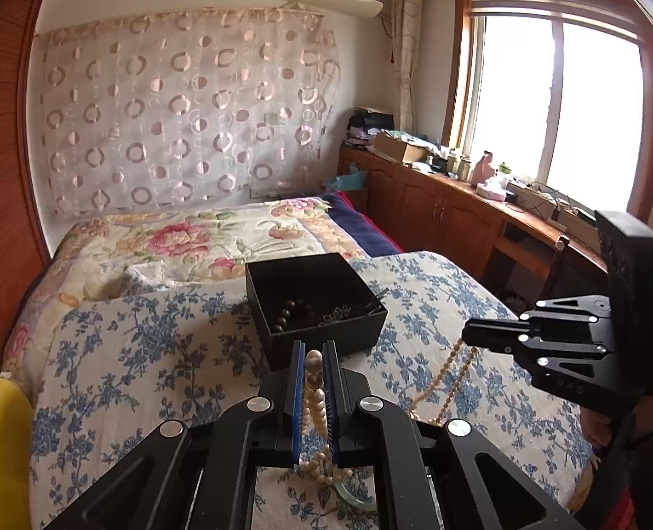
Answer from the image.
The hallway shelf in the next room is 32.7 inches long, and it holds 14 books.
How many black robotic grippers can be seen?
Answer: There are two grippers.
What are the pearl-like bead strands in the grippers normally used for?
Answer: Wearing as jewellery
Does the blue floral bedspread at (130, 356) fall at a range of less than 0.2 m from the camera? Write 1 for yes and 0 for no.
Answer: 0
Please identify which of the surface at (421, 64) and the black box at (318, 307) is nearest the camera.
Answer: The black box at (318, 307) is in front.
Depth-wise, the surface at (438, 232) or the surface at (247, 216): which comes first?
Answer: The surface at (247, 216) is closer to the camera.
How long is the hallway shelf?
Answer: 32.7 inches
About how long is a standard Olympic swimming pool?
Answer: 50 metres
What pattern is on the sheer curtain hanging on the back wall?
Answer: Circles and rings
